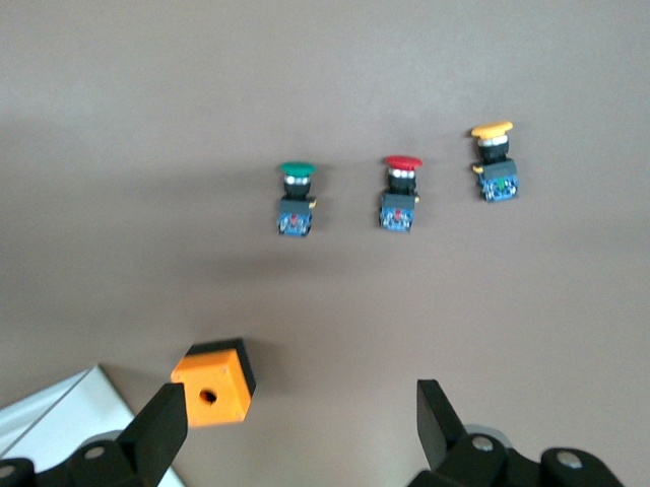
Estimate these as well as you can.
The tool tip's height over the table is 0.301 metres.
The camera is 0.439 metres above the table.
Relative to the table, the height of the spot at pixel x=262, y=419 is 0.000 metres.
